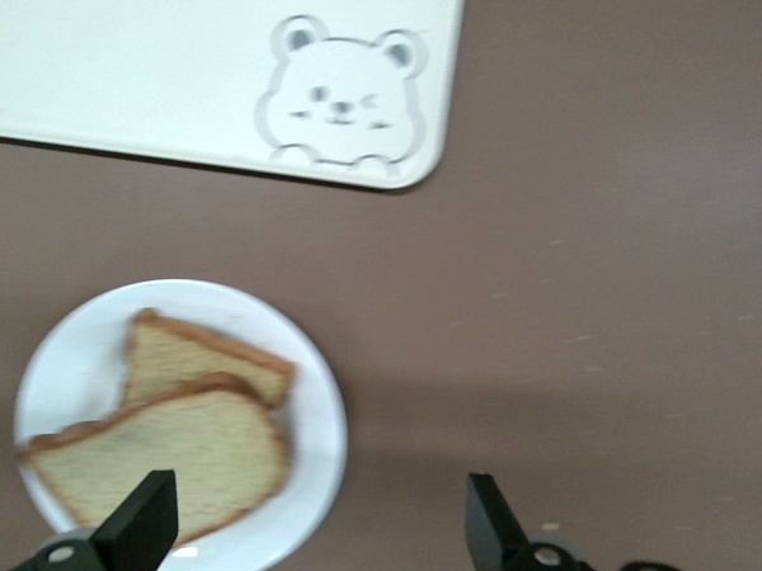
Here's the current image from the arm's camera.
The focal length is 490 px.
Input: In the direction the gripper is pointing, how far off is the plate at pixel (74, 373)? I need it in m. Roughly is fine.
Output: Roughly 0.19m
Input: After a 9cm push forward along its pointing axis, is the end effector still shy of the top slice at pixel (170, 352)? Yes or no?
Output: Yes
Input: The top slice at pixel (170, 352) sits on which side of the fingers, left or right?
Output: Left
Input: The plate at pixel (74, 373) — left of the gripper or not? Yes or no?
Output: Yes
